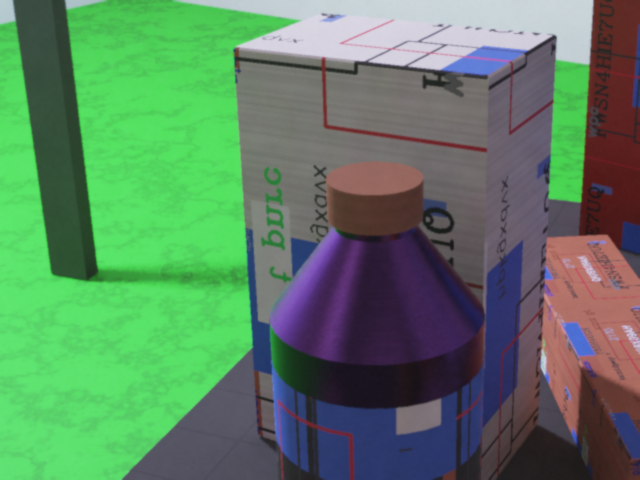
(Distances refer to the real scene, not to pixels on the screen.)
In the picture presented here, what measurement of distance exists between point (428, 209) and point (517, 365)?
8.9 cm

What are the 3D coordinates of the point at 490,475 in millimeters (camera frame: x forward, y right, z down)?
(452, 68, 94)

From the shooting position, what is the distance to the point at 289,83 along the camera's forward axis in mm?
419

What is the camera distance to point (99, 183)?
2.612 m

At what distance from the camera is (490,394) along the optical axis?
435 mm

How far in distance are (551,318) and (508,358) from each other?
0.075m

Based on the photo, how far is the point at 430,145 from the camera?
1.304 feet

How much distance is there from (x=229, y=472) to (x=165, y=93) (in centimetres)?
290.4

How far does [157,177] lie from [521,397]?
222.6cm

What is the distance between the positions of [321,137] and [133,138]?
2550mm

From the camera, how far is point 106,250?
2.253 meters

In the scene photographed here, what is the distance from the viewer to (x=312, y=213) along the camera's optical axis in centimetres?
43.5

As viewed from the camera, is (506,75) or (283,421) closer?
(283,421)

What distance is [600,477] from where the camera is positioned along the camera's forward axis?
44.4 cm

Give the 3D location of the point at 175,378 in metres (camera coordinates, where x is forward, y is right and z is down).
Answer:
(1.779, -0.227, 0.217)

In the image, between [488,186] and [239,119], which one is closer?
[488,186]

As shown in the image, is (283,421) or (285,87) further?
(285,87)

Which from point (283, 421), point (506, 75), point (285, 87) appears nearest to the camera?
point (283, 421)

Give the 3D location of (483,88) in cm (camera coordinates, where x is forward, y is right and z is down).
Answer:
(37.9, 5.5, -5.1)

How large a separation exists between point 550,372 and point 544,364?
0.012 meters

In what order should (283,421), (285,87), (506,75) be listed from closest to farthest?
(283,421) → (506,75) → (285,87)

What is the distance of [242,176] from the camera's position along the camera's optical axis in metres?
0.446

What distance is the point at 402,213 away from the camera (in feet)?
1.117
